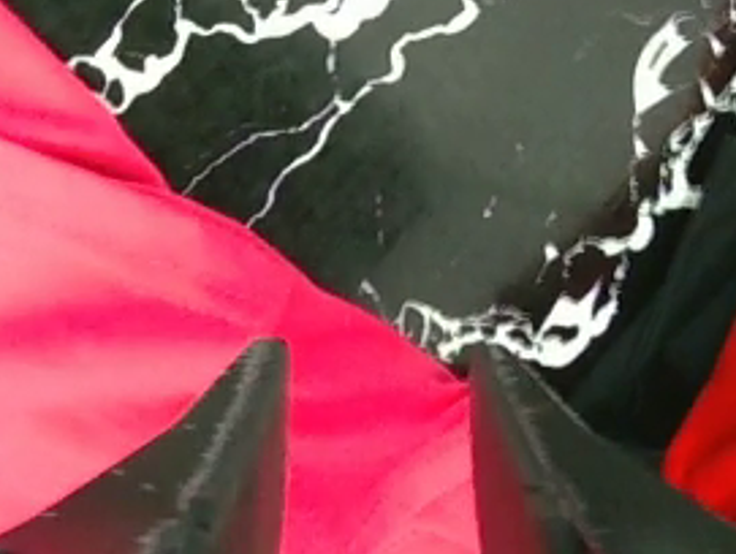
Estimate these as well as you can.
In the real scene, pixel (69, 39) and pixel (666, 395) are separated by 0.176 m, point to point.
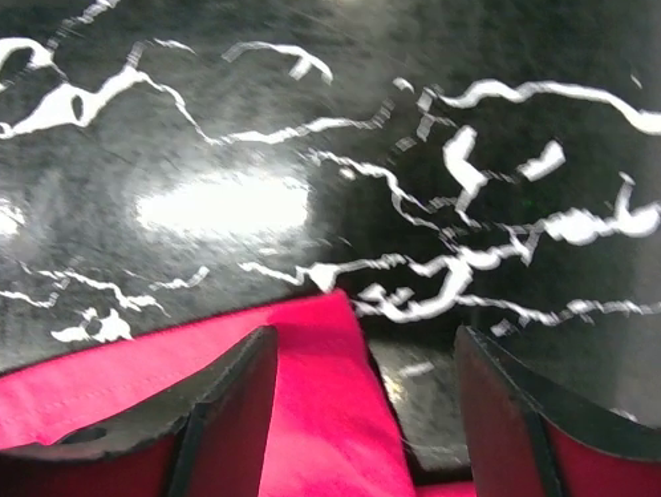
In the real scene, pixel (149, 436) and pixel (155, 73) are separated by 0.103 m, point to point.
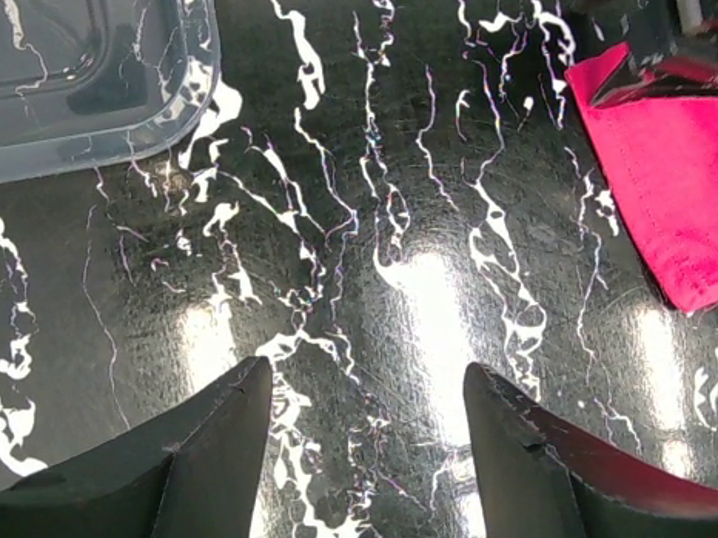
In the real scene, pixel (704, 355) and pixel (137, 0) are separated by 0.378 m, point to point.
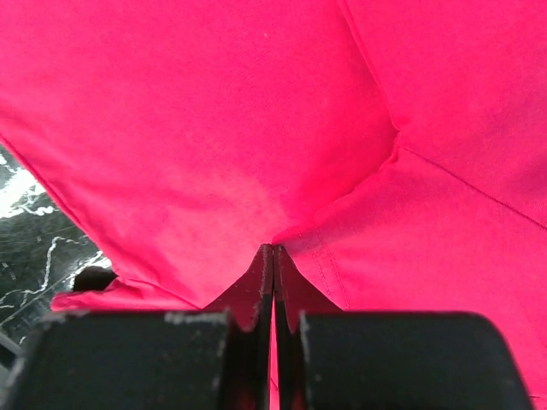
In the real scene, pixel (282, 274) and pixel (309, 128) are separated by 0.084 m, point to point.
